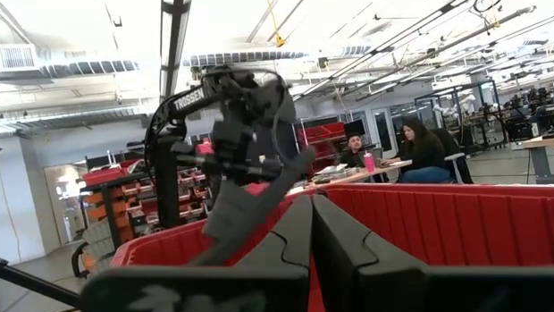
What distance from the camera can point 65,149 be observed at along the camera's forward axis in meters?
4.636

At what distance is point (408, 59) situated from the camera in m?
4.955

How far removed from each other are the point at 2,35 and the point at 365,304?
14.089 ft

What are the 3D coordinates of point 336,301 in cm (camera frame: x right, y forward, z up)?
(1.5, 7.2, -3.7)

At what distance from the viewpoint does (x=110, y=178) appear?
2.332m

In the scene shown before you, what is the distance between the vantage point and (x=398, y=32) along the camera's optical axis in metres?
4.288

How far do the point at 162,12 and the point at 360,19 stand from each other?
9.248 feet

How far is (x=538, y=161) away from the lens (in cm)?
198.0

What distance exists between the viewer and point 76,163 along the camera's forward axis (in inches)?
183.17

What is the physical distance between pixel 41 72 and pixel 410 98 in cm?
526.3

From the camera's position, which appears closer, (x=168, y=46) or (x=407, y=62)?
(x=168, y=46)

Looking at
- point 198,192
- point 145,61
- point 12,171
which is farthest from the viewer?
point 12,171

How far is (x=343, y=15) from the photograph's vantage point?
3772 millimetres

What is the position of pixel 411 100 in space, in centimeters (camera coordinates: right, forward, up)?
(235.8, 501.6, 97.1)

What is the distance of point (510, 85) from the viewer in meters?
4.686

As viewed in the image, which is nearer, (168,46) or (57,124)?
(168,46)

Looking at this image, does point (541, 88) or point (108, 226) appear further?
point (541, 88)

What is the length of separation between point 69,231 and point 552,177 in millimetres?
5948

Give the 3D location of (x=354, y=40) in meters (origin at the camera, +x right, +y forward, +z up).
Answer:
(1.184, 4.401, 1.765)

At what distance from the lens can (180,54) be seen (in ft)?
9.067

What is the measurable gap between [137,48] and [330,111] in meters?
3.075

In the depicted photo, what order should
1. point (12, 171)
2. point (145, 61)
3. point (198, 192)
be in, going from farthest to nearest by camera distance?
point (12, 171) > point (145, 61) > point (198, 192)

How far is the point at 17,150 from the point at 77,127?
90.8 centimetres
